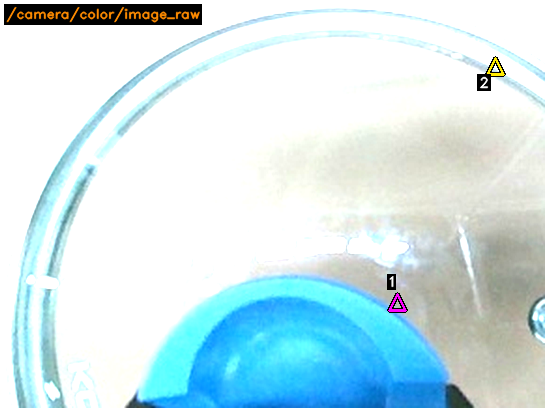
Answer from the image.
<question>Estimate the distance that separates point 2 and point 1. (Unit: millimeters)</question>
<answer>161 millimeters or so.</answer>
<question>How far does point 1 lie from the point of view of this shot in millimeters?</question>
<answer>The camera is 310 millimeters from point 1.</answer>
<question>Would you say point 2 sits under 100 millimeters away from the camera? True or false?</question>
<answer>false</answer>
